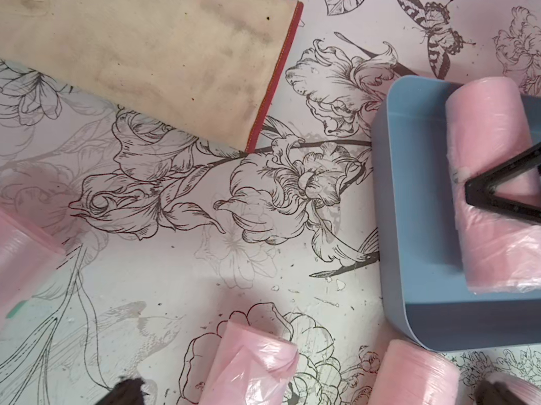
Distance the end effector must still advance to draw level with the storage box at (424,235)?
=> 6.8 inches
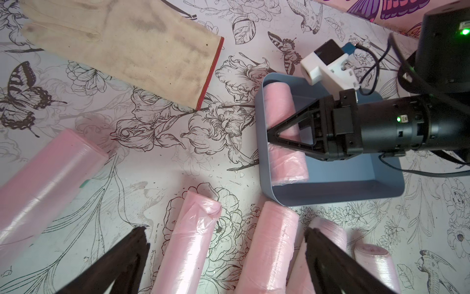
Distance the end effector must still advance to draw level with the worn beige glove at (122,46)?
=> 7.3 inches
